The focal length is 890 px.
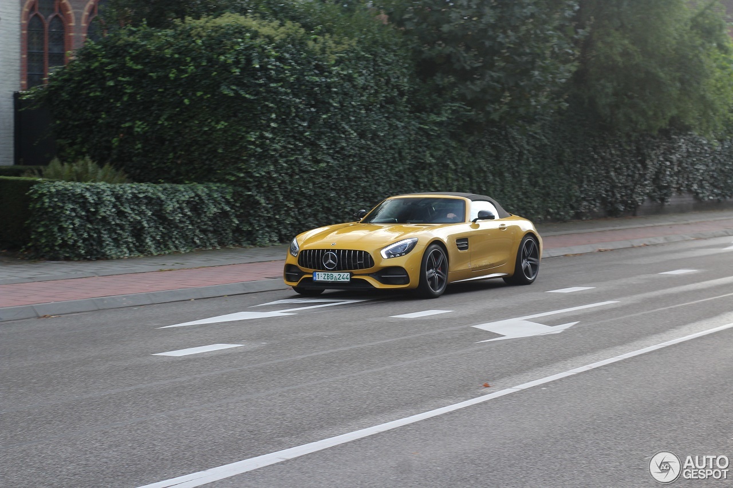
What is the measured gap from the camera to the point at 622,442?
477 cm

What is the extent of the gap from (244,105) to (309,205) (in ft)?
8.72

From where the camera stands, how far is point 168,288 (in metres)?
11.7

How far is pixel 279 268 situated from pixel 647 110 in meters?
15.8

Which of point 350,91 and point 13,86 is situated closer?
point 350,91

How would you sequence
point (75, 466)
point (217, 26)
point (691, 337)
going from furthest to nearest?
1. point (217, 26)
2. point (691, 337)
3. point (75, 466)

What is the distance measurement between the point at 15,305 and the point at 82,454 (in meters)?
5.95

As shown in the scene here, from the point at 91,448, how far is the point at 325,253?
652 centimetres

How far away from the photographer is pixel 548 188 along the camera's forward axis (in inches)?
1018

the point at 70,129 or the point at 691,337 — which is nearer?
the point at 691,337

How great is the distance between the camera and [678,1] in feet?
84.1

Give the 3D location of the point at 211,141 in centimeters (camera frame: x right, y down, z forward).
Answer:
(-302, -200, 1731)

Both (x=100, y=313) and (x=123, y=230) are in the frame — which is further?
(x=123, y=230)

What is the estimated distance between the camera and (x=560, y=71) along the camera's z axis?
872 inches

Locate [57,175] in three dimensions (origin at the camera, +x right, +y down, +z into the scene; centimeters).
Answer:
(-564, -125, 1620)

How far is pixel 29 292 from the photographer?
36.1 feet

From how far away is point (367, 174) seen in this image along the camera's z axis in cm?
1964

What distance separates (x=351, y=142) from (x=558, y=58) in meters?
6.93

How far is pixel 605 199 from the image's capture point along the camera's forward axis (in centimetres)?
2905

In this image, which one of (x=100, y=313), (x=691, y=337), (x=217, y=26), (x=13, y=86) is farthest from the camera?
(x=13, y=86)

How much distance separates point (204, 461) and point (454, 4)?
18018 mm

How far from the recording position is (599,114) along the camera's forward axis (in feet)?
89.9

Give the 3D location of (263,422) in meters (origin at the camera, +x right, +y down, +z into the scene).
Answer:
(-0.60, 1.04, 5.15)
